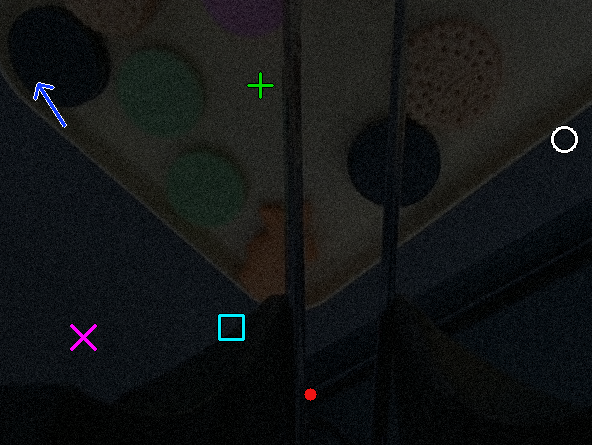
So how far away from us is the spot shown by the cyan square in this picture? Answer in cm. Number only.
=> 31.8
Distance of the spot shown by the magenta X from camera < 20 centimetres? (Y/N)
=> N
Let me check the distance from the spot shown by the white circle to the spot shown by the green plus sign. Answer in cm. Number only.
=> 15.4
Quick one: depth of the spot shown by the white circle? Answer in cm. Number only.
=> 22.8
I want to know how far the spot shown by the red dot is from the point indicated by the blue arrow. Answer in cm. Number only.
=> 26.0
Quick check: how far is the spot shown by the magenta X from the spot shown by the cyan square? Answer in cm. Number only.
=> 11.3
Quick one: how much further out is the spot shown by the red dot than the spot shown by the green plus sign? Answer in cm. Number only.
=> 10.7
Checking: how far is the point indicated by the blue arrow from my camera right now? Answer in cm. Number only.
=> 24.8
